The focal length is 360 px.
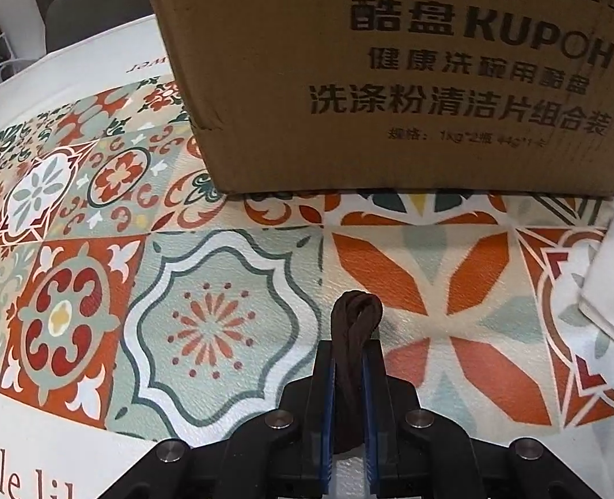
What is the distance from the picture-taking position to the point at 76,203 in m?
0.204

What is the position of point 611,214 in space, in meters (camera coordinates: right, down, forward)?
(0.176, -0.023, 0.150)

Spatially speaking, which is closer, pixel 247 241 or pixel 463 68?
pixel 463 68

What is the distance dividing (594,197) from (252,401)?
21.2 cm

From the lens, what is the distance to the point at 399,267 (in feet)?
0.485

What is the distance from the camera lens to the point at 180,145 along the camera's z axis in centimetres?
21.8

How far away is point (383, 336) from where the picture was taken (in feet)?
0.432

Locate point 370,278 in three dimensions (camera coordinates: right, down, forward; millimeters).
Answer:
(26, 12, 146)

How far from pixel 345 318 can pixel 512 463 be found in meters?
0.077

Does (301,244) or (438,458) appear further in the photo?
(301,244)

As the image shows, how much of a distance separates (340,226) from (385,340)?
5.8cm

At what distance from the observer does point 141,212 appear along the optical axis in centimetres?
18.8

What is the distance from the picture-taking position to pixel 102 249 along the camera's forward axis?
176 mm

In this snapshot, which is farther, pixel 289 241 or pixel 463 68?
pixel 289 241

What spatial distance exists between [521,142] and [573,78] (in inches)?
1.59

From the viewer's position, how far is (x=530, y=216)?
15.5cm

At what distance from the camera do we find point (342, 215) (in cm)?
16.7

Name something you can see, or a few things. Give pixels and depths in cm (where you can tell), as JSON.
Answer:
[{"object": "KUPOH cardboard box", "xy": [427, 43], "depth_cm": 10.1}, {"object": "dark brown twisted hair tie", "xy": [353, 331]}, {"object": "patterned tablecloth", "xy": [237, 308], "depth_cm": 14.6}]
